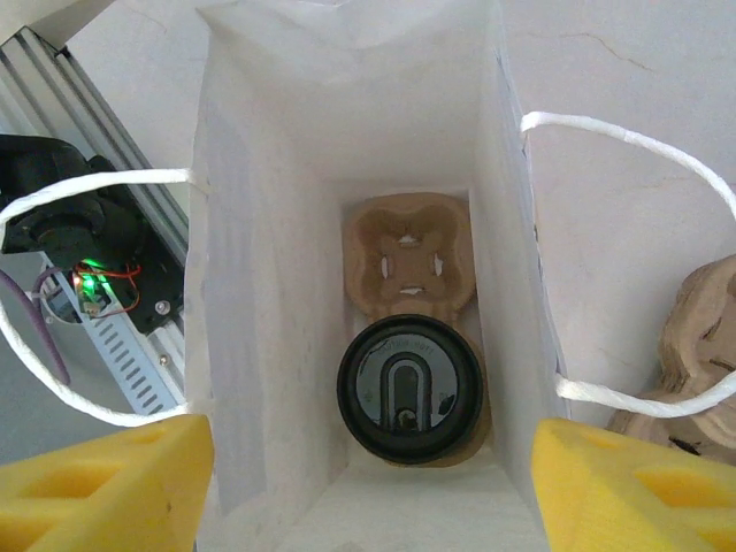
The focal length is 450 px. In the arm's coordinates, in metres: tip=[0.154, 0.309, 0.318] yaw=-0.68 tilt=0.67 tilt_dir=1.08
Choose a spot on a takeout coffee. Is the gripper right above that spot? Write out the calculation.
Takeout coffee: pixel (409, 391)
Going straight down, the gripper lands at: (415, 391)
Gap right in the image ~ -0.003 m
Gap up in the image ~ 0.000 m
Image right, in the arm's axes = (cos(yaw), sin(yaw)) = (cos(-0.68), sin(-0.68)) = (0.778, -0.629)
Image up, in the arm's axes = (-sin(yaw), cos(yaw)) = (0.629, 0.778)
Move = gap right * image right + gap up * image up = -0.003 * (0.778, -0.629) + 0.000 * (0.629, 0.778) = (-0.002, 0.002) m
Target = tip + move = (0.154, 0.309) + (-0.002, 0.002) = (0.152, 0.311) m
Length of the move = sqrt((-0.002)**2 + 0.002**2) = 0.003 m
Lined up (within 0.02 m)? 0.003 < 0.02, so yes
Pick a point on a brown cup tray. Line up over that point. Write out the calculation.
Brown cup tray: pixel (409, 259)
Going straight down, the gripper lands at: (415, 391)
Gap right in the image ~ -0.008 m
Gap up in the image ~ 0.102 m
Image right, in the arm's axes = (cos(yaw), sin(yaw)) = (cos(-0.68), sin(-0.68)) = (0.778, -0.629)
Image up, in the arm's axes = (-sin(yaw), cos(yaw)) = (0.629, 0.778)
Move = gap right * image right + gap up * image up = -0.008 * (0.778, -0.629) + 0.102 * (0.629, 0.778) = (0.058, 0.084) m
Target = tip + move = (0.154, 0.309) + (0.058, 0.084) = (0.212, 0.393) m
Length of the move = sqrt(0.058**2 + 0.084**2) = 0.102 m
Lined up already (within 0.02 m)? 0.102 >= 0.02, so no
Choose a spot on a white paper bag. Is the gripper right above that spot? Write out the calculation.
White paper bag: pixel (265, 288)
Going straight down, the gripper lands at: (415, 391)
Gap right in the image ~ -0.064 m
Gap up in the image ~ 0.049 m
Image right, in the arm's axes = (cos(yaw), sin(yaw)) = (cos(-0.68), sin(-0.68)) = (0.778, -0.629)
Image up, in the arm's axes = (-sin(yaw), cos(yaw)) = (0.629, 0.778)
Move = gap right * image right + gap up * image up = -0.064 * (0.778, -0.629) + 0.049 * (0.629, 0.778) = (-0.019, 0.078) m
Target = tip + move = (0.154, 0.309) + (-0.019, 0.078) = (0.135, 0.387) m
Length of the move = sqrt((-0.019)**2 + 0.078**2) = 0.080 m
Lined up (within 0.02 m)? 0.080 >= 0.02, so no
